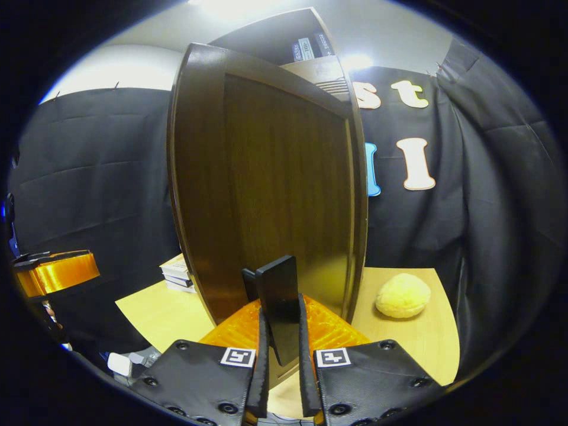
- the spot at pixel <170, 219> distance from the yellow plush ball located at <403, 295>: 141 cm
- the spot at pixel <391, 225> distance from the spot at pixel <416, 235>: 16 cm
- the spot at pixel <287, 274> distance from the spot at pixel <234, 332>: 5 cm
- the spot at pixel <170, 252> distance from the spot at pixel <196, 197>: 139 cm
